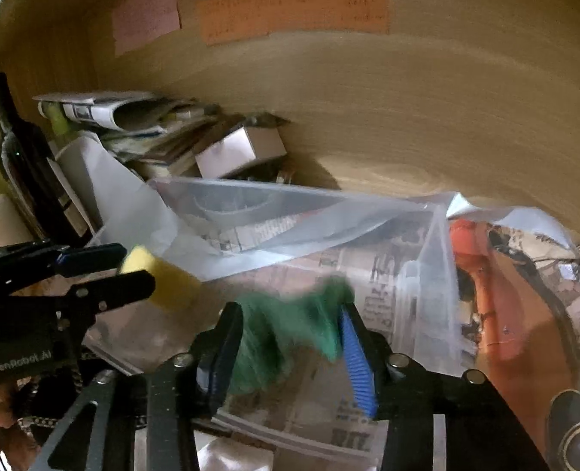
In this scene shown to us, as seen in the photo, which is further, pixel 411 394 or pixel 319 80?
pixel 319 80

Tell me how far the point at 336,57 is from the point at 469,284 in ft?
0.818

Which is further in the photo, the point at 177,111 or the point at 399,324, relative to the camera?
the point at 177,111

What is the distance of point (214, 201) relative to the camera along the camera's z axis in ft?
0.812

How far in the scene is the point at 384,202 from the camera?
7.10 inches

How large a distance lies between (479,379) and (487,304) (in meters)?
0.167

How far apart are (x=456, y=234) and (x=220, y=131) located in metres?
0.280

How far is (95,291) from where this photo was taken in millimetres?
109

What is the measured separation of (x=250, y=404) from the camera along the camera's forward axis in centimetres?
14.9

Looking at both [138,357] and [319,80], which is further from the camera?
[319,80]

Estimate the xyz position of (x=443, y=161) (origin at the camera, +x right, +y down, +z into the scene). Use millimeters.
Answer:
(160, -79, 235)

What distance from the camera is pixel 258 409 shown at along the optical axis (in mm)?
146

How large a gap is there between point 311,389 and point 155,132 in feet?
0.891

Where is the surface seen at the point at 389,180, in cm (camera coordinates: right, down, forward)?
(11.2, -6.2, 27.9)

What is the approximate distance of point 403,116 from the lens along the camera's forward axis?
0.225 meters

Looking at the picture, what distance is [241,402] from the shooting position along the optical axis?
150mm

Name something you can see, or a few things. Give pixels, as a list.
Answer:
- cloth (291,330)
- bottle (25,163)

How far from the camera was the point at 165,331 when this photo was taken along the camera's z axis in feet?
0.646
